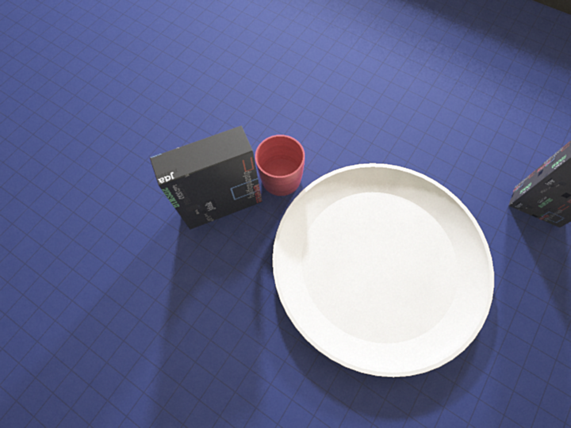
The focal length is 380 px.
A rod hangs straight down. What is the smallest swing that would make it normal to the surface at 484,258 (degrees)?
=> 39°
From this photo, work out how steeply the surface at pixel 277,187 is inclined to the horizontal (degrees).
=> 86°
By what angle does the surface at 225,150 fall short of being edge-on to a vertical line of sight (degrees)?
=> 90°
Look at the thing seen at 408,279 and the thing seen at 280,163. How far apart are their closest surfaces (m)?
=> 0.01 m
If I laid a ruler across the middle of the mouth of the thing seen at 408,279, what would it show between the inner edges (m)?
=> 0.21 m
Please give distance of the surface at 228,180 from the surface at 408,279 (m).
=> 0.20 m
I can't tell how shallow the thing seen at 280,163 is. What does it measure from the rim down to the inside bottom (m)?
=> 0.04 m
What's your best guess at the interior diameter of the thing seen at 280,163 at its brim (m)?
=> 0.05 m
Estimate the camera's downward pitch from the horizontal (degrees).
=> 67°
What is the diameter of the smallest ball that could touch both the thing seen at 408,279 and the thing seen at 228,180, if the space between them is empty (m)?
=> 0.03 m
